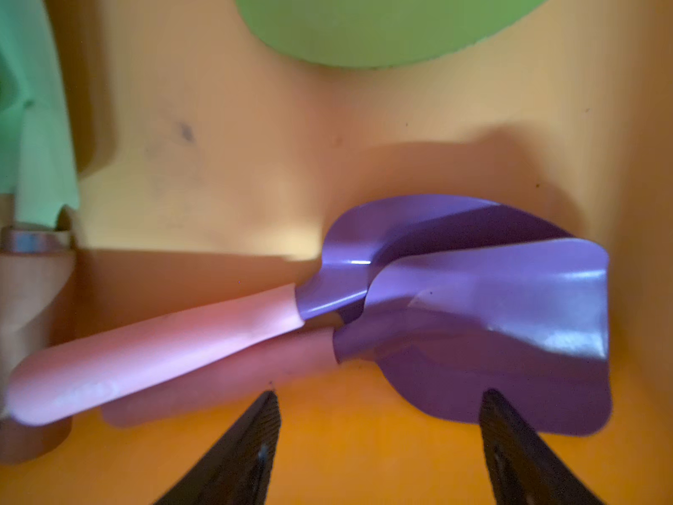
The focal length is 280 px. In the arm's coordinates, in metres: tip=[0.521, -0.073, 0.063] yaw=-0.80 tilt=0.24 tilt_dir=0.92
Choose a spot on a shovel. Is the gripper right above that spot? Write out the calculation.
Shovel: at (478, 320)
Spot straight below the gripper: (379, 358)
Offset right in the image ≈ 0.037 m
Offset up in the image ≈ 0.021 m
Image right, in the arm's axes = (cos(yaw), sin(yaw)) = (cos(-0.80), sin(-0.80)) = (0.697, -0.717)
Image up, in the arm's axes = (-sin(yaw), cos(yaw)) = (0.717, 0.697)
Move = offset right · image right + offset up · image up = 0.037 · (0.697, -0.717) + 0.021 · (0.717, 0.697) = (0.041, -0.012) m
New position = tip + move = (0.521, -0.073) + (0.041, -0.012) = (0.562, -0.085) m
Distance to move = √(0.041² + (-0.012)²) = 0.043 m
Lined up (within 0.02 m)? 0.043 ≥ 0.02, so no
